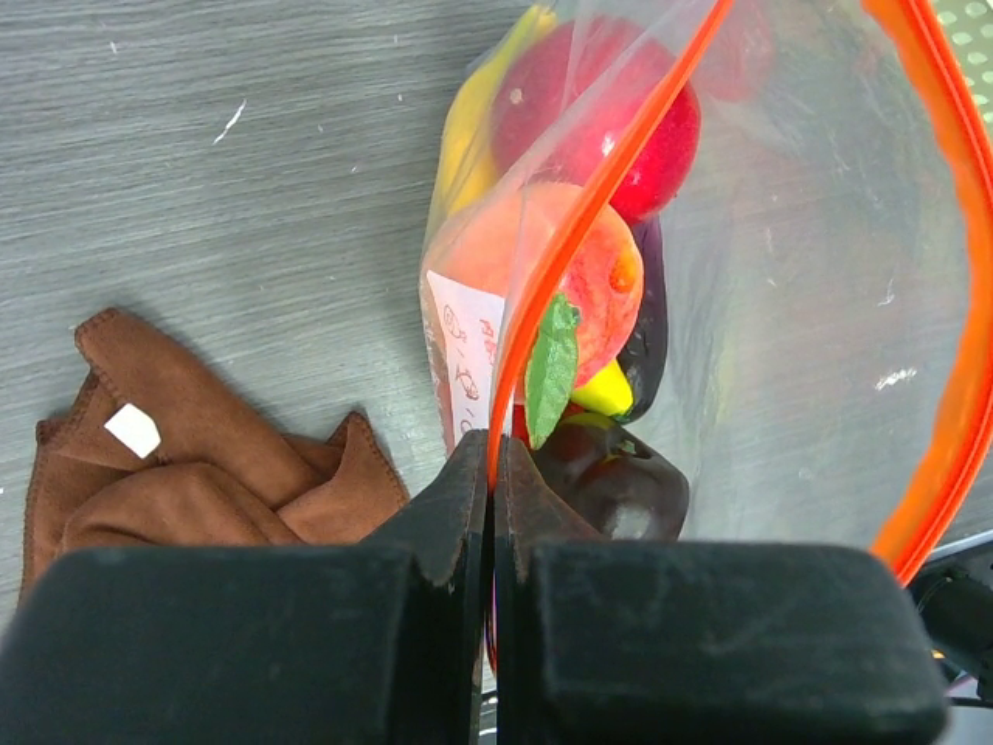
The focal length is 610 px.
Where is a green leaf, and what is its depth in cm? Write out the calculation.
Position in the image: (553, 365)
Edge pixels: (530, 440), (571, 306)
Size in the image = √((571 - 530)² + (440 - 306)²) = 140 px
Actual size ≈ 4.3 cm
Depth = focal length × actual size / size in the image = 610 × 4.3 / 140 = 18.7 cm
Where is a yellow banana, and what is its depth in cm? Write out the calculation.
Position in the image: (608, 396)
Edge pixels: (588, 410), (627, 380)
Size in the image = √((627 - 588)² + (410 - 380)²) = 49 px
Actual size ≈ 2.1 cm
Depth = focal length × actual size / size in the image = 610 × 2.1 / 49 = 26.1 cm
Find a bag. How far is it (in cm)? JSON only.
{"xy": [784, 148], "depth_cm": 36.3}
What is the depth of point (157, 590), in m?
0.033
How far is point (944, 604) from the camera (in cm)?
45.6
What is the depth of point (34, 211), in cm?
28.2
